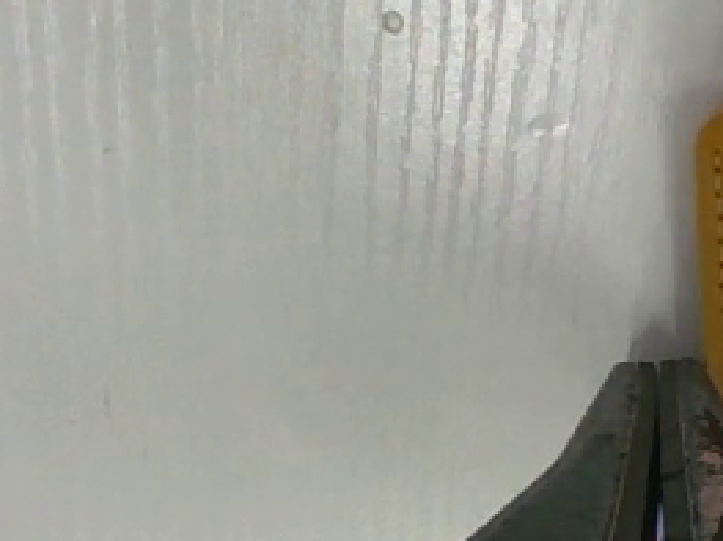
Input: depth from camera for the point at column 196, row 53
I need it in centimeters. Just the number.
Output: 14.5
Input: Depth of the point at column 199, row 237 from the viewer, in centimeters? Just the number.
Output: 15.4
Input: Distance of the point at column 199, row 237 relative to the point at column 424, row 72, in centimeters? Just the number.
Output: 3.6
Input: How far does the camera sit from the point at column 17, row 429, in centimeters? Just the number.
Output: 17.4
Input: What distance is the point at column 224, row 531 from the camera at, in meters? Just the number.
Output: 0.170
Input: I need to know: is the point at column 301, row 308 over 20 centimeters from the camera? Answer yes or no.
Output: No.
